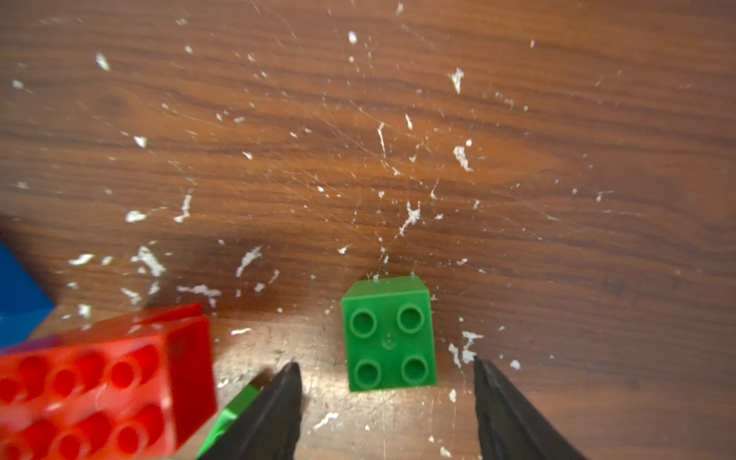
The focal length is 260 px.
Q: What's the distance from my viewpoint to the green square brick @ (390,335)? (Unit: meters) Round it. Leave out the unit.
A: 0.09
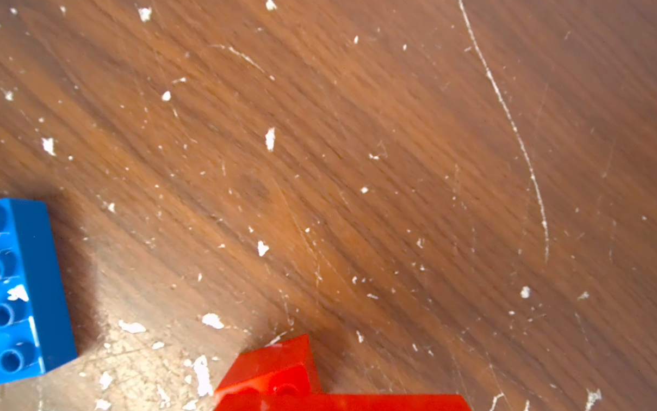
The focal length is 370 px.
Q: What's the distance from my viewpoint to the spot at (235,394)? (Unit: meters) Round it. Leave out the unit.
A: 0.08
